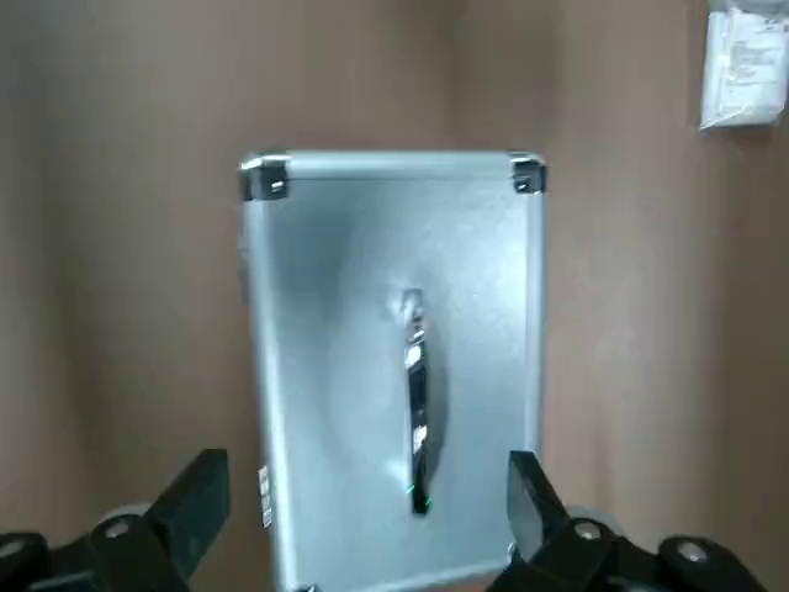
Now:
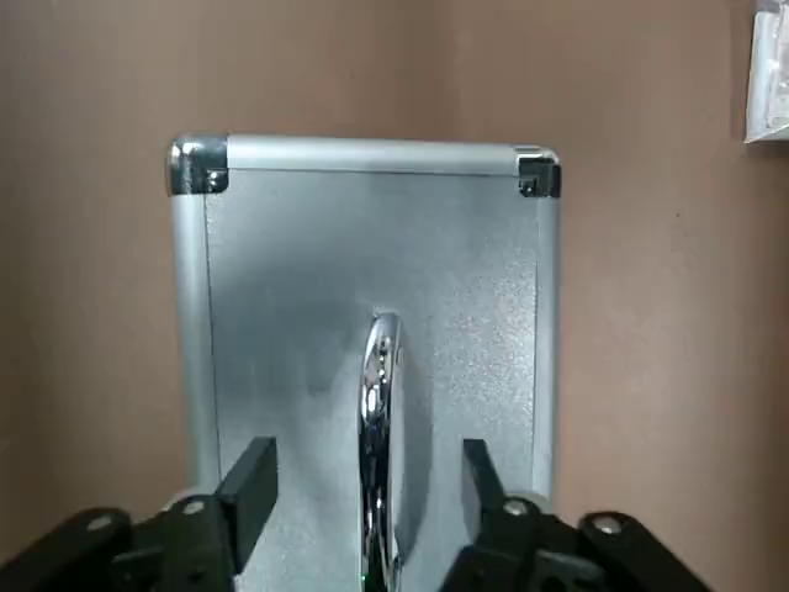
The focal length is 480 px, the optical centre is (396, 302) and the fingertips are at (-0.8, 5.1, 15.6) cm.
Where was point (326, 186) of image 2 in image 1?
[366, 191]
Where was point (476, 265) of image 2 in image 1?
[481, 250]
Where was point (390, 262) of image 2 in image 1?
[415, 249]
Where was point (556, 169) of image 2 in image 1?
[543, 169]
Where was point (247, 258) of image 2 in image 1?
[304, 250]
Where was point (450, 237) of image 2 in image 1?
[460, 227]
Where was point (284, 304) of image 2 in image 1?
[334, 285]
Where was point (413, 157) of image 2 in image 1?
[431, 165]
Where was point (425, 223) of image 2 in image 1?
[441, 217]
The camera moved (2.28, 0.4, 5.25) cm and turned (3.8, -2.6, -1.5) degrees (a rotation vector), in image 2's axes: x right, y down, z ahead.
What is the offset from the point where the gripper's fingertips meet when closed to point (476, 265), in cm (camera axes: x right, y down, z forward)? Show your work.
Match in image 1: (481, 250)
Lens distortion: small
Without the rotation = (481, 250) rotated by (-3.8, 2.6, 1.5) degrees = (504, 284)
Shift in x = 504 - 476 = 28 px
Pixels from centre = 504 - 396 = 108 px
Depth = (focal length · move right - pixels from centre · move ahead) / shift = (480 · 2.28 - 108 · 5.25) / 28 = (1094.4 - 567) / 28 = 527.4 / 28 = 18.8 cm
Right of the camera = (x - centre x) · depth / focal length = (476 - 396) · 18.8 / 480 = 3.1 cm
Down from the camera = (y - centre y) · depth / focal length = (265 - 302) · 18.8 / 480 = -1.4 cm
Offset = (right, down, depth) - fingertips = (3.1, -1.4, 18.8) - (-0.8, 5.1, 15.6) = (3.9, -6.5, 3.2) cm
Between the fingers? no
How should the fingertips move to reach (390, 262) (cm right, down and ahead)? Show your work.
Match in image 1: (415, 249)
Lens distortion: small
Without the rotation = (415, 249) rotated by (-3.8, 2.6, 1.5) degrees = (438, 282)
Shift in x = 438 - 390 = 48 px
Pixels from centre = 438 - 396 = 42 px
Depth = (focal length · move right - pixels from centre · move ahead) / shift = (480 · 2.28 - 42 · 5.25) / 48 = (1094.4 - 220.5) / 48 = 873.9 / 48 = 18.2 cm
Right of the camera = (x - centre x) · depth / focal length = (390 - 396) · 18.2 / 480 = -0.2 cm
Down from the camera = (y - centre y) · depth / focal length = (262 - 302) · 18.2 / 480 = -1.5 cm
Offset = (right, down, depth) - fingertips = (-0.2, -1.5, 18.2) - (-0.8, 5.1, 15.6) = (0.6, -6.6, 2.6) cm
Between the fingers? no
